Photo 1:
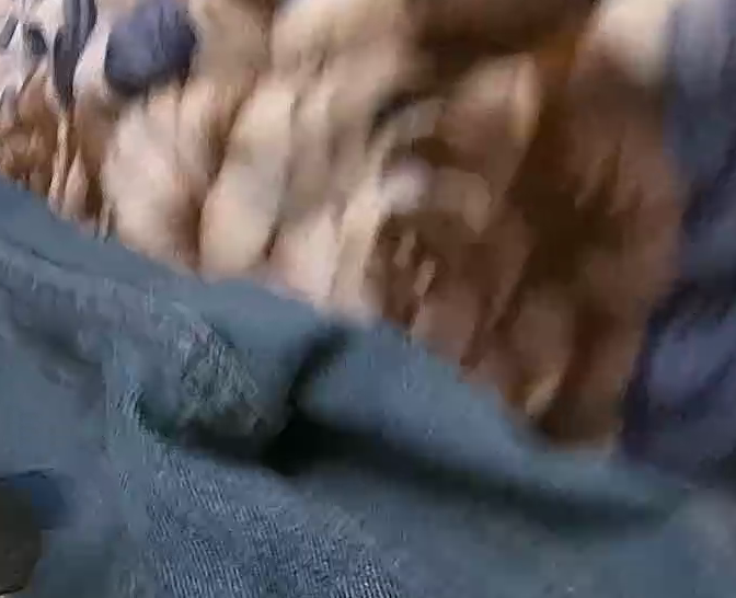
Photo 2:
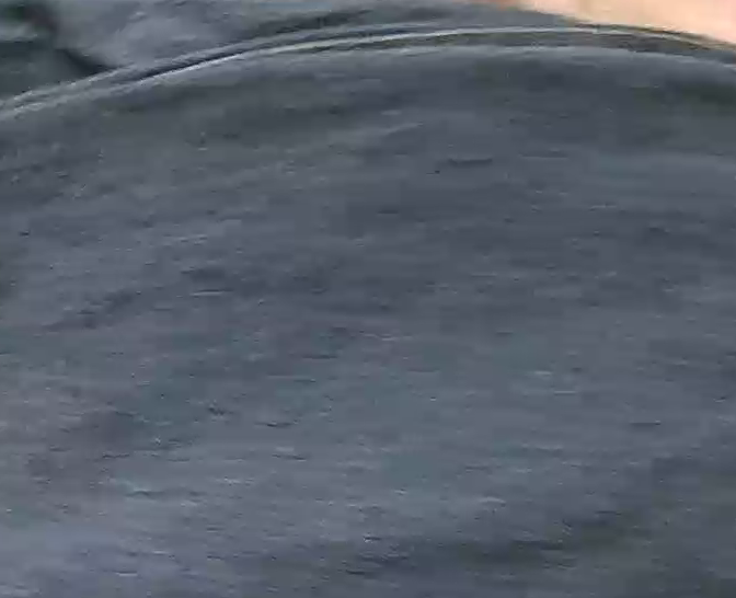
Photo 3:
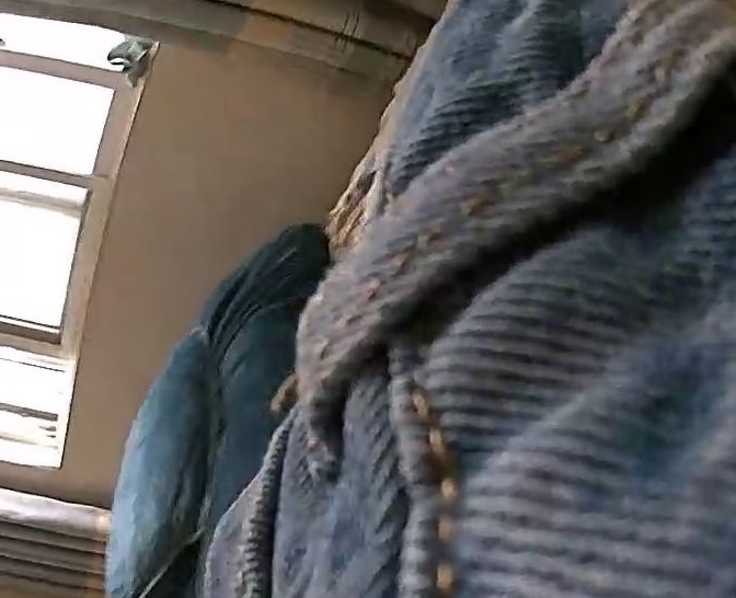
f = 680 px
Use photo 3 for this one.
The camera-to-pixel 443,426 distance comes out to 7 centimetres.
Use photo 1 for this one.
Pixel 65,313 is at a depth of 15 centimetres.
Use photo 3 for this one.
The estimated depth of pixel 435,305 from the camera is 8 centimetres.
